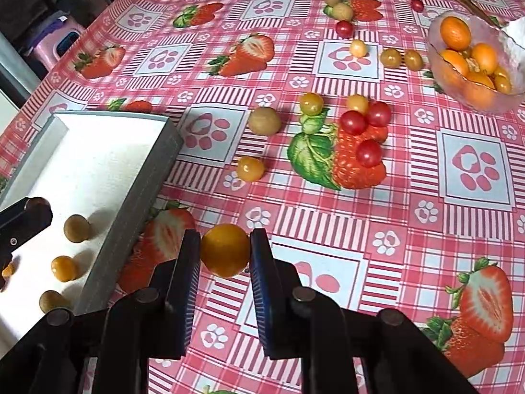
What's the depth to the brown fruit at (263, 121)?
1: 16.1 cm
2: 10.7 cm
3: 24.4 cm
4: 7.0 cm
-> 3: 24.4 cm
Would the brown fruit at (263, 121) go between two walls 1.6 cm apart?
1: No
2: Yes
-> 1: No
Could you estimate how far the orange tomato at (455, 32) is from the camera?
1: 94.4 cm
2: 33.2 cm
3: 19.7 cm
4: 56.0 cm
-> 3: 19.7 cm
